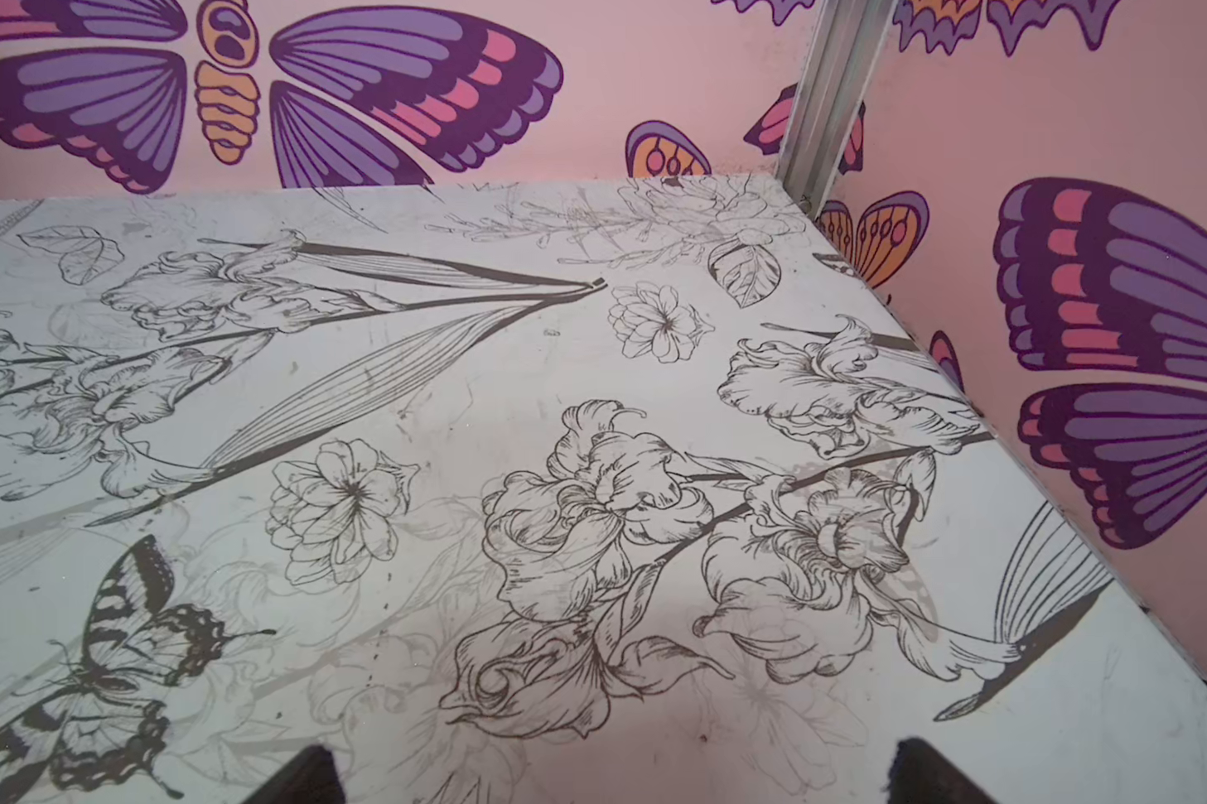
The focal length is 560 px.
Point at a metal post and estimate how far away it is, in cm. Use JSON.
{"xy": [833, 67], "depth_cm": 40.3}
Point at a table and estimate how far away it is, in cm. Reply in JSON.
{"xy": [433, 385], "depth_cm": 26.3}
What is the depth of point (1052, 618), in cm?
21.2
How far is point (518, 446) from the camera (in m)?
0.244
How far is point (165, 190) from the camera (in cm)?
37.3
